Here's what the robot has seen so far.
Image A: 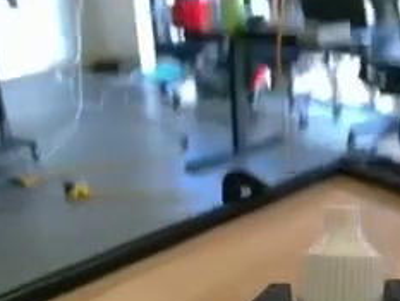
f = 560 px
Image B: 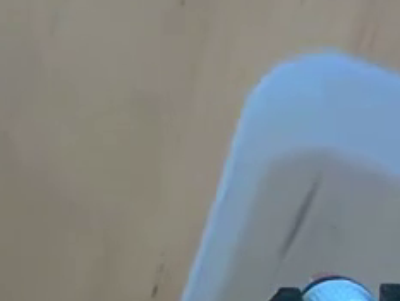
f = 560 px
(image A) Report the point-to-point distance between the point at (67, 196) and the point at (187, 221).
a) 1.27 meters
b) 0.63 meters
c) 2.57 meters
c
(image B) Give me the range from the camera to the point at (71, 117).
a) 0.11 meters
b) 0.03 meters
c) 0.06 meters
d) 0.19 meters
d
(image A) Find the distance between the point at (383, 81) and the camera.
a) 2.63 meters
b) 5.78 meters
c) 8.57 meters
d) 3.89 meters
a
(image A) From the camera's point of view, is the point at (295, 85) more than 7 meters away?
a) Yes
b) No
b
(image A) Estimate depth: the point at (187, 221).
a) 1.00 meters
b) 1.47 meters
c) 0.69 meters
c
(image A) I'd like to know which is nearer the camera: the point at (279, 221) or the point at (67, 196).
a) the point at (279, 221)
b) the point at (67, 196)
a
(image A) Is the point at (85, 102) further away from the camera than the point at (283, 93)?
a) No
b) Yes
b
